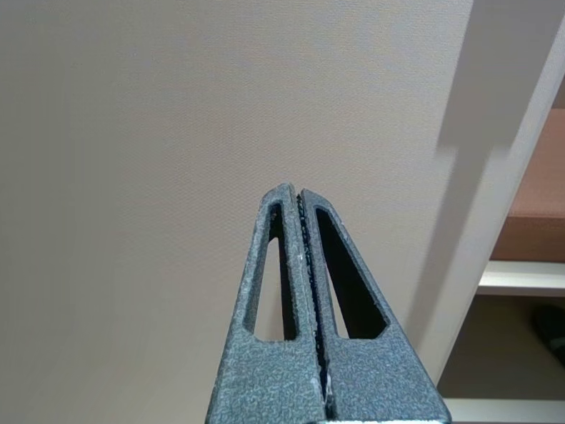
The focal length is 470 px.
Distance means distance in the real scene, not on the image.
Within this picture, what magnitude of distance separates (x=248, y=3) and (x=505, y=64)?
230mm

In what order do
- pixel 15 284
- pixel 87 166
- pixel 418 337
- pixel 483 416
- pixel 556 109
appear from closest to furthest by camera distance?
pixel 87 166, pixel 15 284, pixel 418 337, pixel 483 416, pixel 556 109

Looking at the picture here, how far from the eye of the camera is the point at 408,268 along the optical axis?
0.54 m

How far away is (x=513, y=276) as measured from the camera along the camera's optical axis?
71.3cm

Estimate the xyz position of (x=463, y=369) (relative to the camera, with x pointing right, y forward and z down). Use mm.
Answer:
(371, 972, 325)

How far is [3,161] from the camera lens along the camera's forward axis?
420mm

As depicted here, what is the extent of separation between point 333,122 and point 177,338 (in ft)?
1.06

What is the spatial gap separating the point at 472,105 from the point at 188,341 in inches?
16.17

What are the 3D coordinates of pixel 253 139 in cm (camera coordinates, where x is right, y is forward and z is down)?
(-2.8, 43.2, -6.8)

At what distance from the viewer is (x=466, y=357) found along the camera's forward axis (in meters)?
0.99

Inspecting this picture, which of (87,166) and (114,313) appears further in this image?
(114,313)

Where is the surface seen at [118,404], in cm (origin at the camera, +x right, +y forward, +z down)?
(-22.7, 62.2, 26.5)

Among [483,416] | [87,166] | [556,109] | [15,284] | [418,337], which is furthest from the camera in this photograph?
[556,109]

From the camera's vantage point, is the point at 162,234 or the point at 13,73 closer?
the point at 13,73

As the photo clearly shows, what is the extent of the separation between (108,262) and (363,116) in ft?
1.00

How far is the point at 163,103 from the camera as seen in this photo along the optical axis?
0.41 metres

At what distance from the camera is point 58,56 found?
376 millimetres

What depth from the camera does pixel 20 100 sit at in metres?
0.39

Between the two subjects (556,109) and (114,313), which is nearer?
(114,313)

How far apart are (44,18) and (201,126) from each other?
0.15m

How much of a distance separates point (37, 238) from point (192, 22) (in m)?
0.27

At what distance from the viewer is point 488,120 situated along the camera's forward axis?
446 millimetres

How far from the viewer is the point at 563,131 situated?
3.142 ft
